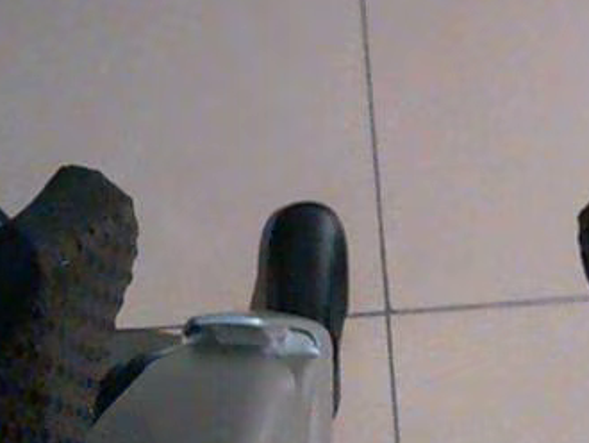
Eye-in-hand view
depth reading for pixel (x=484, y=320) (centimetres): 61.1
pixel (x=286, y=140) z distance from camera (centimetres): 61.1
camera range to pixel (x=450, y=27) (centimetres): 59.0
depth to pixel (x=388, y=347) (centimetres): 61.9
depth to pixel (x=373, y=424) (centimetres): 62.7
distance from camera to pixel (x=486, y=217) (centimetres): 60.3
